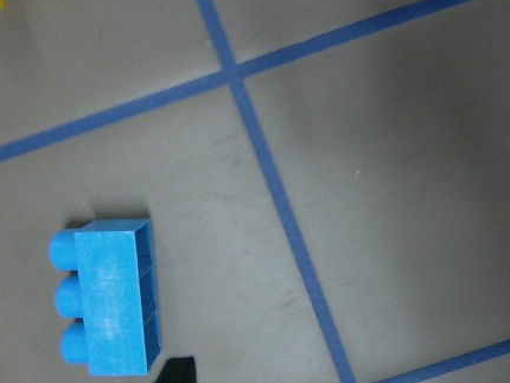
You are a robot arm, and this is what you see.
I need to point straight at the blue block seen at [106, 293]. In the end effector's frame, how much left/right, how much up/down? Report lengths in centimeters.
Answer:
15.1 centimeters to the left and 4.4 centimeters down
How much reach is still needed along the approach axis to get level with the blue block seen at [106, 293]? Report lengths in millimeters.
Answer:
approximately 181 millimeters
